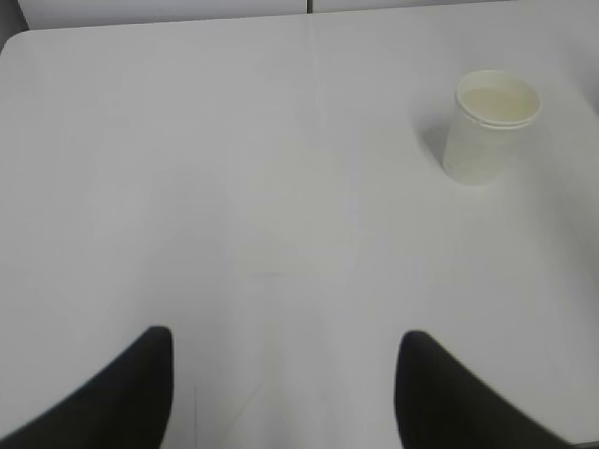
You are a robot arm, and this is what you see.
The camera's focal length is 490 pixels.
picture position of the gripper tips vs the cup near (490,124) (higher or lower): lower
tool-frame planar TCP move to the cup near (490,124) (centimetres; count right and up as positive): (16.7, 0.3)
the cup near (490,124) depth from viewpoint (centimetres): 40.2
